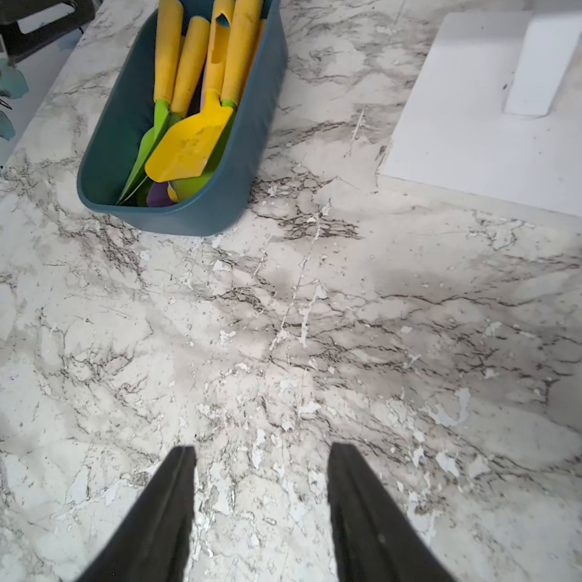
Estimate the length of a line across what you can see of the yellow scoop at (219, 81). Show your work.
Real size ≈ 18.6 cm
Endpoints: (167, 181), (262, 1)
Size in the image = √((262 - 167)² + (181 - 1)²) = 204 px
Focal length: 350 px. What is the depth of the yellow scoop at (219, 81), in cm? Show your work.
Distance from the camera = focal length × real size / size in the image = 350 × 18.6 / 204 = 31.9 cm
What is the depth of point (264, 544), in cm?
21.7
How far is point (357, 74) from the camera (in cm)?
31.8
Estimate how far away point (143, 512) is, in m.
0.072
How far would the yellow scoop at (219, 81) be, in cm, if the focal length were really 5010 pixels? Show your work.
Distance from the camera = focal length × real size / size in the image = 5010 × 18.6 / 204 = 456.8 cm
